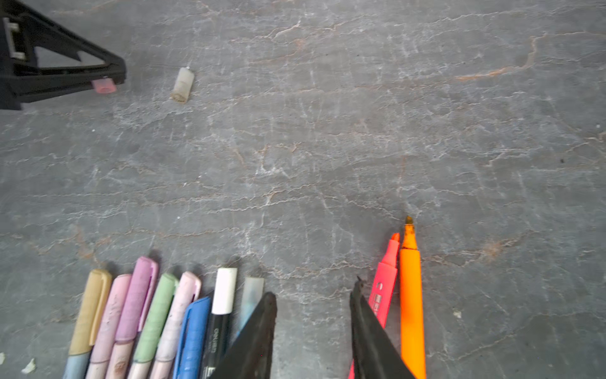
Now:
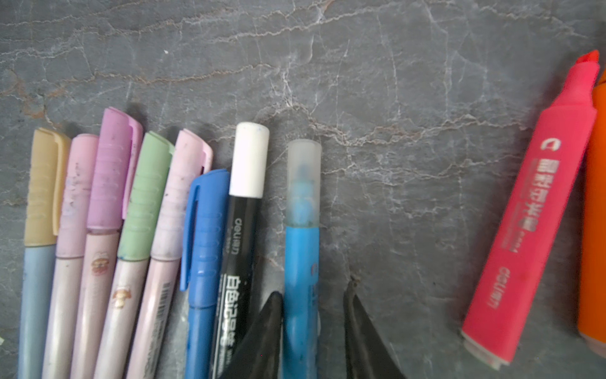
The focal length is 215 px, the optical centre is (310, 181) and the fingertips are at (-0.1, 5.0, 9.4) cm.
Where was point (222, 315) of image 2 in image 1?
out of view
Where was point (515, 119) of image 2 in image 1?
[367, 264]
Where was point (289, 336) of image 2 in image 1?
out of view
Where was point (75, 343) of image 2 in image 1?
out of view
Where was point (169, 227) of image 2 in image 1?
[169, 338]
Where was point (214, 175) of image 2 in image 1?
[201, 302]
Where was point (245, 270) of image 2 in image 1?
[216, 365]
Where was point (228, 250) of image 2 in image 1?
[209, 350]
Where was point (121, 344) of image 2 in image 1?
out of view
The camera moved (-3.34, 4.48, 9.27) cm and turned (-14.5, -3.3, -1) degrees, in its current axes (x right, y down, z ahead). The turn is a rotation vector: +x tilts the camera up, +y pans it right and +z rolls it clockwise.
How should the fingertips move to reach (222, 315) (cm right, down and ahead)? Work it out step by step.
Same point in image 1: out of view, so can't triangulate
Depth ≈ 9.1 cm
Right of the camera ≈ -3.7 cm
Down from the camera ≈ 5.3 cm
From the fingertips = (right, down, depth) − fingertips = (-3.7, 5.3, 9.1) − (-0.1, 5.0, 9.4) = (-3.6, 0.3, -0.3) cm
Would the fingertips close on that exact spot? maybe
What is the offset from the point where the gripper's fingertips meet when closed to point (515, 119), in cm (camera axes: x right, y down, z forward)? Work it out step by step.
Same point in image 1: (367, 264)
Lens distortion: small
With the camera's turn undone = (367, 264) rotated by (14.5, 3.3, 1) degrees = (376, 208)
Disparity in x = 376 − 515 = -139 px
Pixels from centre = 376 − 310 = 66 px
Depth = (focal length × move right − pixels from centre × move ahead) / disparity = (215 × (-3.34) − 66 × 9.27) / (-139) = (-718.1 − 611.82) / (-139) = -1329.92 / (-139) = 9.6 cm
Right of the camera ≈ 9.1 cm
Down from the camera ≈ -2.6 cm
From the fingertips = (right, down, depth) − fingertips = (9.1, -2.6, 9.6) − (-0.1, 5.0, 9.4) = (9.2, -7.6, 0.2) cm
Would the fingertips close on that exact spot? no
